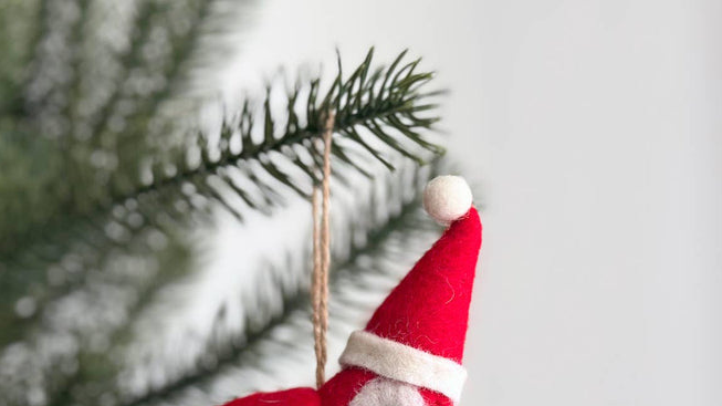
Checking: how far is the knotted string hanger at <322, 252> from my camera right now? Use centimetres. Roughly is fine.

38 cm.

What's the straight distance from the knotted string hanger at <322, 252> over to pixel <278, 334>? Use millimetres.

61 mm.

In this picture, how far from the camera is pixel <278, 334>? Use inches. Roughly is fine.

17 in.

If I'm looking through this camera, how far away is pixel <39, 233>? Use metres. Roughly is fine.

0.36 m.

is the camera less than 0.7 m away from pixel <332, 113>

Yes.

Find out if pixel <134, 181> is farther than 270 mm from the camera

Yes.

